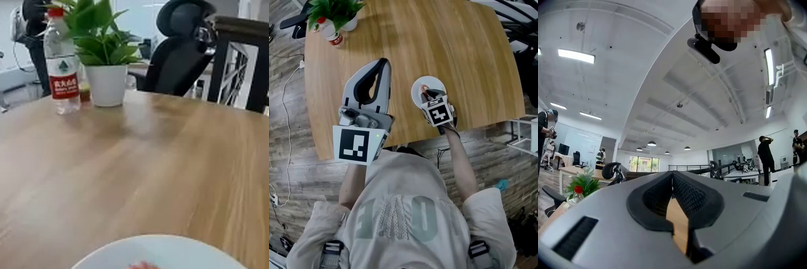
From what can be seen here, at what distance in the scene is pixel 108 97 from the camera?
0.54 m

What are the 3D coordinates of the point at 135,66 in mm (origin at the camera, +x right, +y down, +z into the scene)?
(11, -544, 1643)

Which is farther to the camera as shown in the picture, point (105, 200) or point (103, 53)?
point (103, 53)

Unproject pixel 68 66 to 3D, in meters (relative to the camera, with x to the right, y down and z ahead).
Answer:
(-0.148, -0.163, 0.466)

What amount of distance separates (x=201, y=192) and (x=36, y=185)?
210 millimetres

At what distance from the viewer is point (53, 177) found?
0.826ft

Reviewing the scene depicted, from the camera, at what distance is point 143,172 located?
0.26 metres

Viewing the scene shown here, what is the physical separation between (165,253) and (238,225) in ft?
0.31

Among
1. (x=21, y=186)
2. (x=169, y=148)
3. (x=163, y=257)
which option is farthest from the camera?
(x=169, y=148)

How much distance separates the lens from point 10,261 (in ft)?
0.43

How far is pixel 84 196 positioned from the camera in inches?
8.55

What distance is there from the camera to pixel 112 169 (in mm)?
269

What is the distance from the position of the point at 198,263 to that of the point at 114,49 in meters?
0.50

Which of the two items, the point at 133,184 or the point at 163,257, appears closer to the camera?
the point at 163,257

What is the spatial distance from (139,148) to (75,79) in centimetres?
27.0

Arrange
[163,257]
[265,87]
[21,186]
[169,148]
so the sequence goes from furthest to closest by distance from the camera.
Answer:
1. [265,87]
2. [169,148]
3. [21,186]
4. [163,257]

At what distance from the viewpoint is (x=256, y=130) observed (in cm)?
44.0

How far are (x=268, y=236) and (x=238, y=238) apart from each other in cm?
3.6

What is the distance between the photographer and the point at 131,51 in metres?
0.53

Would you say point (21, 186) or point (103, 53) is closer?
point (21, 186)

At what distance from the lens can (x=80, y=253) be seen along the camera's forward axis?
5.70 inches

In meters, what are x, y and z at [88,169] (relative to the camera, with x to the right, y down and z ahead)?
(-0.064, 0.047, 0.269)

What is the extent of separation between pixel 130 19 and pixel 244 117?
5792 millimetres
